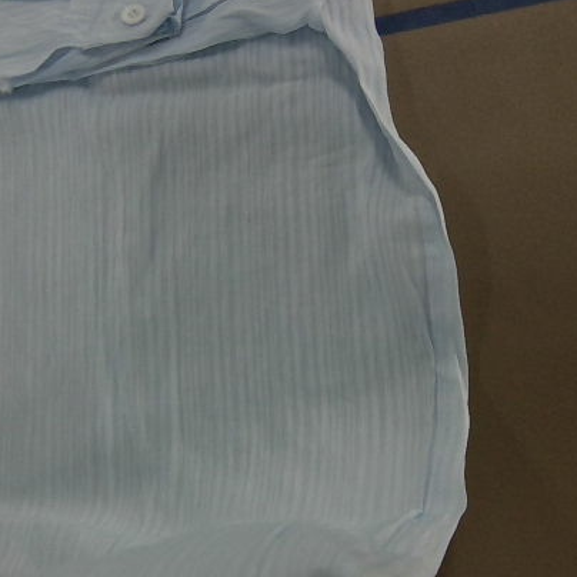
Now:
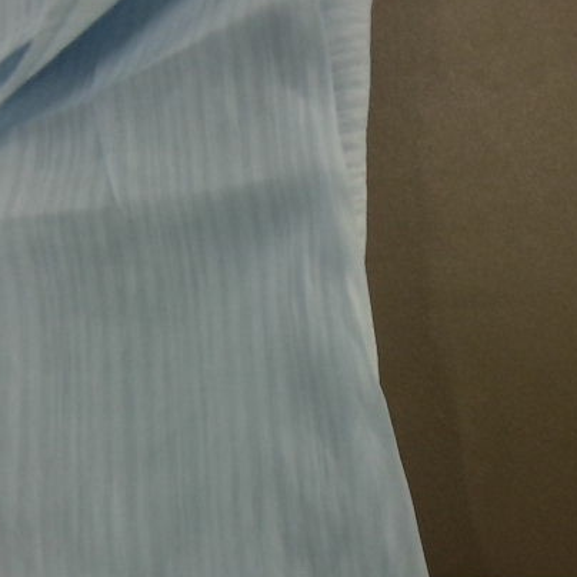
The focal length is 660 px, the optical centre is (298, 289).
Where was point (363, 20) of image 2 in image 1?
out of view
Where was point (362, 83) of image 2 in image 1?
out of view
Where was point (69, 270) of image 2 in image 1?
out of view
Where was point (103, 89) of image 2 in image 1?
out of view
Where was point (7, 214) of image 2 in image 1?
out of view
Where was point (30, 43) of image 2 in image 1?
out of view
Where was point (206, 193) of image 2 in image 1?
out of view
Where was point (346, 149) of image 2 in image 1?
out of view
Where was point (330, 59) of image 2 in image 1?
out of view
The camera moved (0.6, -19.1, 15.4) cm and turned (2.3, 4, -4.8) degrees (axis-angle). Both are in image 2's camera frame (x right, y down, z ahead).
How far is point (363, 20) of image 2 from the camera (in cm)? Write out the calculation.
In image 1: out of view, so can't triangulate
Estimated depth ≈ 18.2 cm
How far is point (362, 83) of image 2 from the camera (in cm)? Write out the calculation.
In image 1: out of view, so can't triangulate
Estimated depth ≈ 18.1 cm
